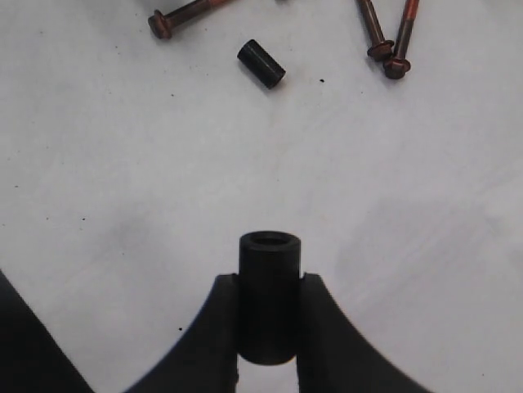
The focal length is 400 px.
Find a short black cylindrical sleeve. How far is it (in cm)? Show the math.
Pixel: (270, 255)
Endpoints: (267, 364), (270, 231)
Span in pixels = √((270 − 267)² + (364 − 231)²) = 133 px
Physical span ≈ 3.7 cm
Depth = focal length × physical span ÷ span in pixels = 400 × 3.7 ÷ 133 = 11.1 cm
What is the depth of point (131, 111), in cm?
29.7
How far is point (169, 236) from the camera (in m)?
0.295
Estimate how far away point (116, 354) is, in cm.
28.5
